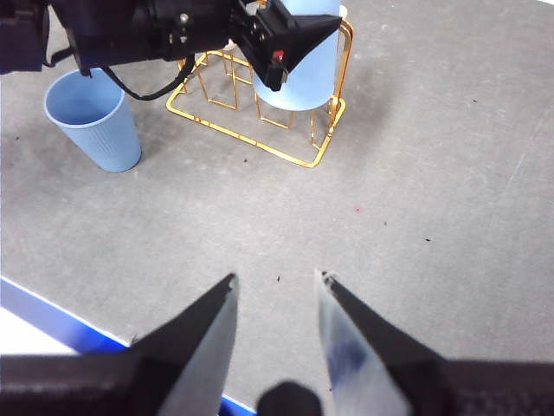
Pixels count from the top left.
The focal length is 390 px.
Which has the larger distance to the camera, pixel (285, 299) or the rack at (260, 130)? The rack at (260, 130).
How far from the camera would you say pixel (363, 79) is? 58 cm.
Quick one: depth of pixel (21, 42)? 26 cm.
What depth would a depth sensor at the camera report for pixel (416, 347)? 9 cm.
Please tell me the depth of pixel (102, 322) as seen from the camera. 41 cm.
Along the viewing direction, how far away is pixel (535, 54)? 62 cm.
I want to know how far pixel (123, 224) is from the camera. 46 cm.
